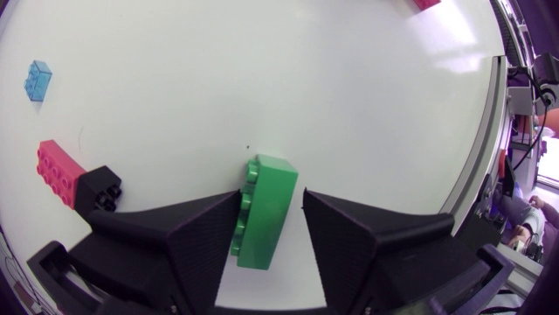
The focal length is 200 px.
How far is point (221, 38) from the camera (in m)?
0.111
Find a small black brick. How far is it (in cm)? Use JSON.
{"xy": [103, 187], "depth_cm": 9.0}
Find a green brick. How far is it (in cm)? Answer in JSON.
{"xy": [263, 220], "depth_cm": 8.2}
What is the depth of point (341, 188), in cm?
13.3
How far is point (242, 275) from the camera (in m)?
0.132
